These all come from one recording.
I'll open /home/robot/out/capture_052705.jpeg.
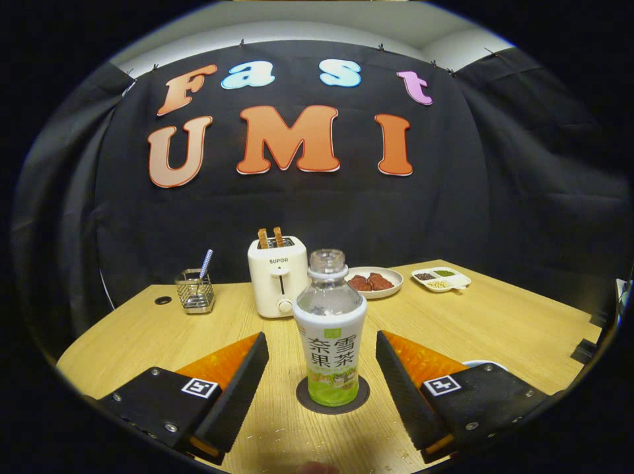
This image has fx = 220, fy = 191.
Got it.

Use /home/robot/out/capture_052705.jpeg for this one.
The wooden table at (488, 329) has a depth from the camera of 10.8 in.
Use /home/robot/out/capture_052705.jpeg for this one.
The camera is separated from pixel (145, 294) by 19.5 in.
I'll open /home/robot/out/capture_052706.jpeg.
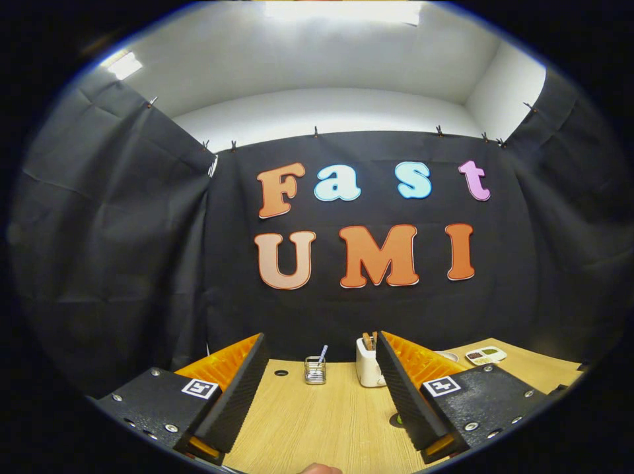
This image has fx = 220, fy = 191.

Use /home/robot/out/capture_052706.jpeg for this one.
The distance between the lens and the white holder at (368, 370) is 19.3 in.
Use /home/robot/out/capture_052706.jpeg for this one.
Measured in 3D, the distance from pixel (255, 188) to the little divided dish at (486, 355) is 56.1 in.
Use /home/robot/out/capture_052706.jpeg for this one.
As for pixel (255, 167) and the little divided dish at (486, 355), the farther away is pixel (255, 167).
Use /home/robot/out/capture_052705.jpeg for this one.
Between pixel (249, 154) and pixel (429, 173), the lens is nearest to pixel (249, 154).
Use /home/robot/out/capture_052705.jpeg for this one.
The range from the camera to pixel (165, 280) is 25.6 in.
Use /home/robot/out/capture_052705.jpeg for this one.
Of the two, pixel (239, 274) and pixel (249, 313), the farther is pixel (239, 274).
